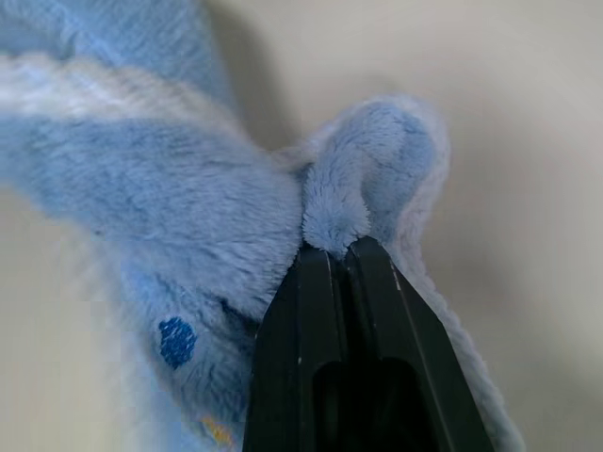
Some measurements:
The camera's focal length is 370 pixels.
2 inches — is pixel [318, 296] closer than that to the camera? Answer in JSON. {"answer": false}
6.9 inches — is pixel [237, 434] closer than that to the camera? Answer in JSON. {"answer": true}
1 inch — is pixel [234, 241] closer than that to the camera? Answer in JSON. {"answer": false}
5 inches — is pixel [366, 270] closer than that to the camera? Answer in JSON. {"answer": true}
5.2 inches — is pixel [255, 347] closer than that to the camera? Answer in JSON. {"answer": true}
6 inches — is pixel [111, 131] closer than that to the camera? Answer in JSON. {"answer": true}
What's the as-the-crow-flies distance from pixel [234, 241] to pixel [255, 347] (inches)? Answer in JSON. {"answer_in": 1}
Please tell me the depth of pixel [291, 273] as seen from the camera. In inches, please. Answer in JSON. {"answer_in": 3}
